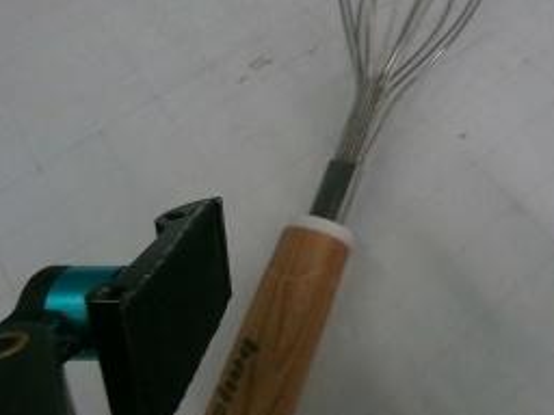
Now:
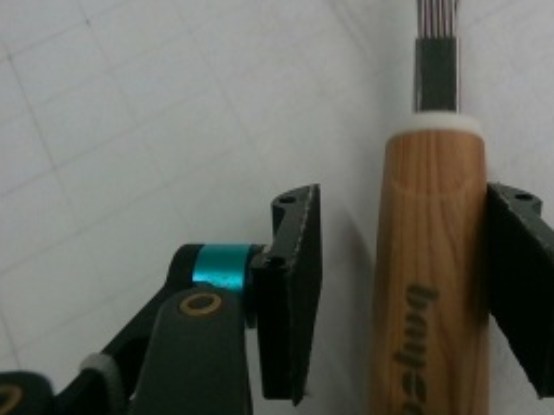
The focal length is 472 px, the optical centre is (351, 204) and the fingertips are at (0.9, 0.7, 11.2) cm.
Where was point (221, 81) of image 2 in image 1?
[148, 201]
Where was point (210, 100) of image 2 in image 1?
[141, 217]
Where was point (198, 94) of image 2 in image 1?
[129, 214]
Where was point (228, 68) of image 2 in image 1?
[153, 190]
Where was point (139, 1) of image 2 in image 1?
[81, 147]
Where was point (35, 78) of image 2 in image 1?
out of view
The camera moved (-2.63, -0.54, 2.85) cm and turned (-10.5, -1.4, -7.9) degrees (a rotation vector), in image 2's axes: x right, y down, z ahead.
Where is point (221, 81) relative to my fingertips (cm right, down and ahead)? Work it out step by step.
In image 1: (148, 201)
Lens distortion: small
With the camera's turn undone = (148, 201) rotated by (10.5, 1.4, 7.9) degrees = (165, 86)
Parallax in x = 165 - 221 = -56 px
Pixels from centre = 165 - 351 = -186 px
Depth = (focal length * move right - pixels from centre * move ahead) / parallax = (472 * (-2.63) - (-186) * 2.85) / (-56) = (-1241.36 - (-530.1)) / (-56) = -711.26 / (-56) = 12.7 cm
Right of the camera = (x - centre x) * depth / focal length = (221 - 351) * 12.7 / 472 = -3.5 cm
Down from the camera = (y - centre y) * depth / focal length = (81 - 204) * 12.7 / 472 = -3.3 cm
Offset = (right, down, depth) - fingertips = (-3.5, -3.3, 12.7) - (0.9, 0.7, 11.2) = (-4.4, -4.0, 1.5) cm
Between the fingers? no
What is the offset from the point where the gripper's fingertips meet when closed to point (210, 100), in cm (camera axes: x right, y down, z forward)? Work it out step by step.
In image 1: (141, 217)
Lens distortion: small
With the camera's turn undone = (141, 217) rotated by (10.5, 1.4, 7.9) degrees = (157, 102)
Parallax in x = 157 - 210 = -53 px
Pixels from centre = 157 - 351 = -194 px
Depth = (focal length * move right - pixels from centre * move ahead) / parallax = (472 * (-2.63) - (-194) * 2.85) / (-53) = (-1241.36 - (-552.9)) / (-53) = -688.46 / (-53) = 13.0 cm
Right of the camera = (x - centre x) * depth / focal length = (210 - 351) * 13.0 / 472 = -3.9 cm
Down from the camera = (y - centre y) * depth / focal length = (100 - 204) * 13.0 / 472 = -2.9 cm
Offset = (right, down, depth) - fingertips = (-3.9, -2.9, 13.0) - (0.9, 0.7, 11.2) = (-4.8, -3.6, 1.8) cm
Between the fingers? no
